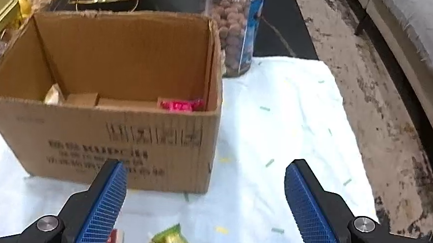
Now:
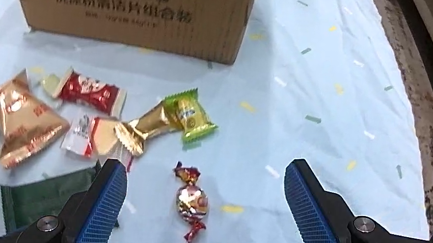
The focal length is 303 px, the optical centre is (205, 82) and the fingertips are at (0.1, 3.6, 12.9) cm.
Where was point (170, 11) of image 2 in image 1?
[146, 170]
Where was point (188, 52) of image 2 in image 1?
[167, 189]
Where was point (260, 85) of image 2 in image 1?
[231, 208]
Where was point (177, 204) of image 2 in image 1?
out of view
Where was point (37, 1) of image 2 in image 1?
[31, 160]
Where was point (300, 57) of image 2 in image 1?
[264, 171]
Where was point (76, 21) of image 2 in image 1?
[69, 172]
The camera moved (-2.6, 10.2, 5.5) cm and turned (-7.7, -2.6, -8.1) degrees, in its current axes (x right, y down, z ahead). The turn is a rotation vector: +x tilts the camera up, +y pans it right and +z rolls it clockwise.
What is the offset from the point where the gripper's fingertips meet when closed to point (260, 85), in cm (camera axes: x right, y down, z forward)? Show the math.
Match in image 1: (231, 208)
Lens distortion: too large to triangulate
Estimated depth ≈ 29.2 cm
Right of the camera = (x - centre x) * depth / focal length = (260 - 205) * 29.2 / 303 = 5.3 cm
Down from the camera = (y - centre y) * depth / focal length = (85 - 82) * 29.2 / 303 = 0.3 cm
Offset = (right, down, depth) - fingertips = (5.3, 0.3, 29.2) - (0.1, 3.6, 12.9) = (5.2, -3.3, 16.3) cm
Is that point where the fingertips would close? no
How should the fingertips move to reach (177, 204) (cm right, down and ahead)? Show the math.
Match in image 1: out of view, so can't triangulate
Estimated depth ≈ 20.6 cm
Right of the camera ≈ -2.0 cm
Down from the camera ≈ 8.8 cm
Offset = (right, down, depth) - fingertips = (-2.0, 8.8, 20.6) - (0.1, 3.6, 12.9) = (-2.1, 5.2, 7.7) cm
Is that point where the fingertips would close? no
